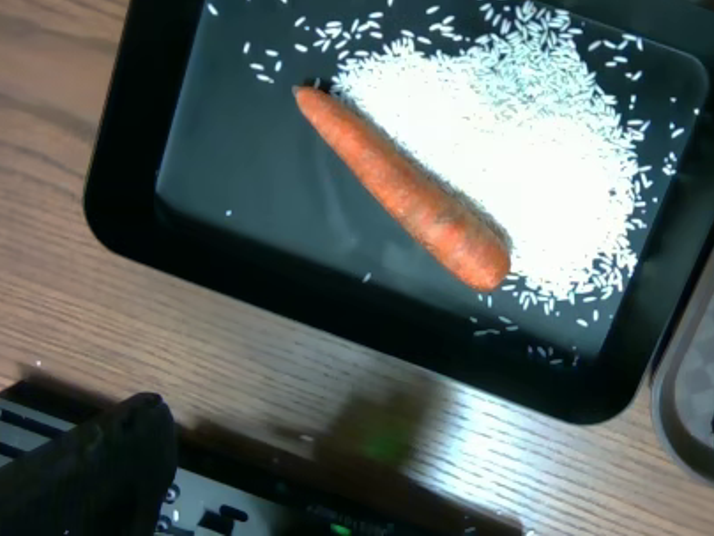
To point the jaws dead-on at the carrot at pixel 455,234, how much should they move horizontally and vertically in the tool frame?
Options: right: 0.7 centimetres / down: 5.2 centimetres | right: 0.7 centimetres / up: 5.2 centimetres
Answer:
right: 0.7 centimetres / down: 5.2 centimetres
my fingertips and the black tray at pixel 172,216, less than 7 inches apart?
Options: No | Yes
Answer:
No
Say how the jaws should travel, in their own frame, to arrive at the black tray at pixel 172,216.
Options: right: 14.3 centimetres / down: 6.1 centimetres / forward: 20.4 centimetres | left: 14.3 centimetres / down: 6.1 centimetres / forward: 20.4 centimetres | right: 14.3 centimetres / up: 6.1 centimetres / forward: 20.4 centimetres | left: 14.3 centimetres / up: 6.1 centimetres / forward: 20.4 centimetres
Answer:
left: 14.3 centimetres / down: 6.1 centimetres / forward: 20.4 centimetres
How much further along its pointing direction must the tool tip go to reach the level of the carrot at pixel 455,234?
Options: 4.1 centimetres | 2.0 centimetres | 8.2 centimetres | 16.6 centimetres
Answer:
16.6 centimetres
